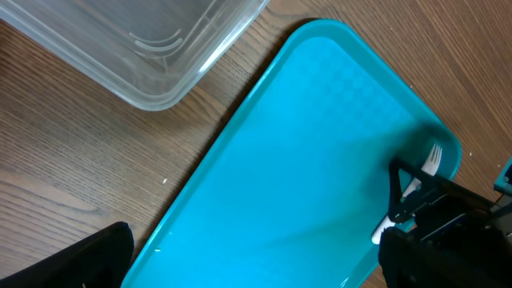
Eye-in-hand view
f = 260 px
The horizontal offset in the image from the tool tip to the teal tray seen at (276, 213) is 2.5 cm right.
Looking down the gripper's axis, the fingertips are behind the teal tray seen at (276, 213) by 17.9 cm.
